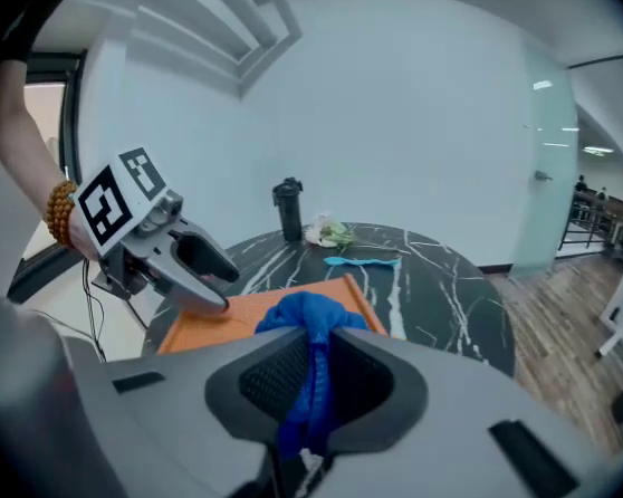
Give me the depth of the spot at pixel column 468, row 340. Close to 0.172 metres.
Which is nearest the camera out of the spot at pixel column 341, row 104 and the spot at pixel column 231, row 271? It looks like the spot at pixel column 231, row 271 is nearer.
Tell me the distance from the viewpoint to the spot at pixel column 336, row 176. Somewhere near 1.060 metres.
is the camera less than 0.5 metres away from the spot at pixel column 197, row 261 Yes.
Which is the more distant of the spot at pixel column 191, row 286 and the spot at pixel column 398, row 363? The spot at pixel column 191, row 286 is the farther one.
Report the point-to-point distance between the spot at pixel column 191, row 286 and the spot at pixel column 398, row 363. Straight line: 0.180 metres.
